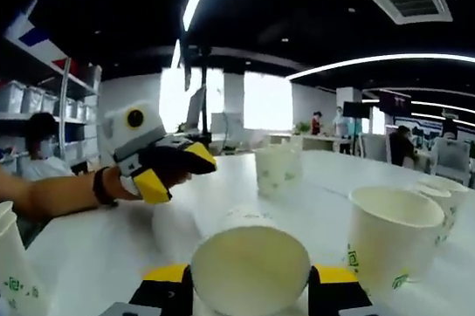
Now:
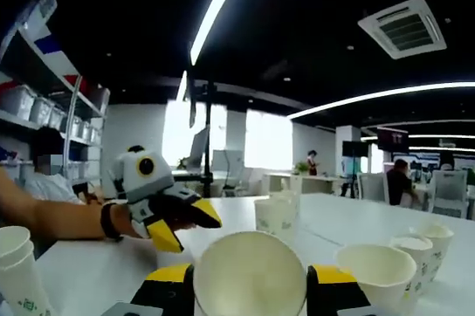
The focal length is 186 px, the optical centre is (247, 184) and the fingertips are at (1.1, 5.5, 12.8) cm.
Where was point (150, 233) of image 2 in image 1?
[138, 185]
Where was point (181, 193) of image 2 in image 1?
[173, 142]
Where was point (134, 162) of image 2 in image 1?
[123, 116]
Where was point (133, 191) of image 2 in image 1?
[122, 147]
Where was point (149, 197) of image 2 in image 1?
[139, 151]
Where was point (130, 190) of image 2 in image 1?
[119, 146]
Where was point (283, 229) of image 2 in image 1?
[286, 180]
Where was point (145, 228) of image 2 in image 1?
[132, 180]
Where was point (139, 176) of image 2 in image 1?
[128, 130]
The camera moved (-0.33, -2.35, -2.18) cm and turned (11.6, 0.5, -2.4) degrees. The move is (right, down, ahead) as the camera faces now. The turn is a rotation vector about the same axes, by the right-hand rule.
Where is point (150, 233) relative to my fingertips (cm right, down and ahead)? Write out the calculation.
In image 1: (138, 185)
Lens distortion: significant, but it mostly cancels in the depth
Without the rotation = (138, 185) rotated by (-11.6, -0.5, 2.4) degrees = (133, 219)
Parallax in x = 133 - 150 = -17 px
Pixels from centre = 133 - 247 = -114 px
Depth = (focal length * move right - pixels from centre * move ahead) / parallax = (186 * (-0.33) - (-114) * (-2.18)) / (-17) = (-61.38 - 248.52) / (-17) = -309.9 / (-17) = 18.2 cm
Right of the camera ≈ -10.8 cm
Down from the camera ≈ 5.5 cm
Offset = (right, down, depth) - fingertips = (-10.8, 5.5, 18.2) - (1.1, 5.5, 12.8) = (-11.9, 0.0, 5.4) cm
Between the fingers? no
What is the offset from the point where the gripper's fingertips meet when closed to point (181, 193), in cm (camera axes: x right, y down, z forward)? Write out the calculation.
In image 1: (173, 142)
Lens distortion: too large to triangulate
Depth by eye ≈ 24.5 cm
Right of the camera ≈ -9.1 cm
Down from the camera ≈ 1.3 cm
Offset = (right, down, depth) - fingertips = (-9.1, 1.3, 24.5) - (1.1, 5.5, 12.8) = (-10.2, -4.2, 11.7) cm
Between the fingers? no
